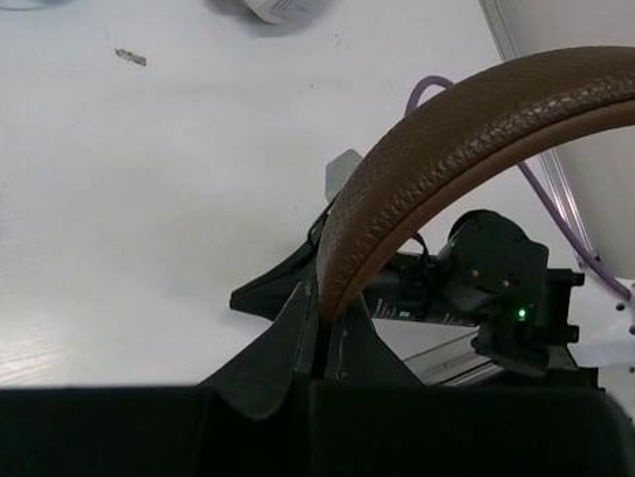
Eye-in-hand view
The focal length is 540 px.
nearer of the brown headband located at (530, 97) and point (68, 51): the brown headband located at (530, 97)
